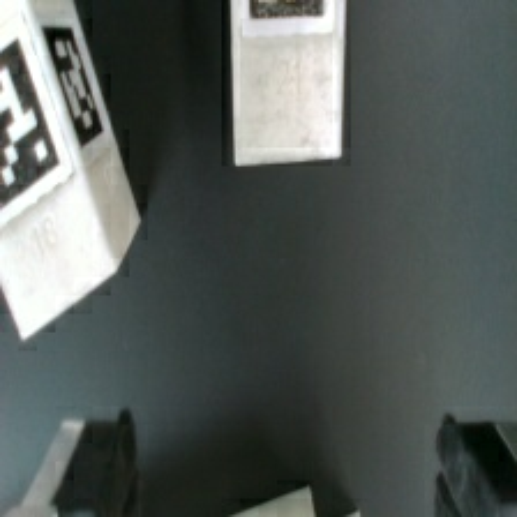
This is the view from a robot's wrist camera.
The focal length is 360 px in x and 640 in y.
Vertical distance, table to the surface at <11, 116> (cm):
3.1
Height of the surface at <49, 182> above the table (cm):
3.1
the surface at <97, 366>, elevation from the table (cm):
0.0
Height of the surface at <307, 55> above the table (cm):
3.0
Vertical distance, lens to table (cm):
13.2
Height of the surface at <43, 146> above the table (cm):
3.1
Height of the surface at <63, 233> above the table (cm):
3.2
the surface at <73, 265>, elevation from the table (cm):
3.2
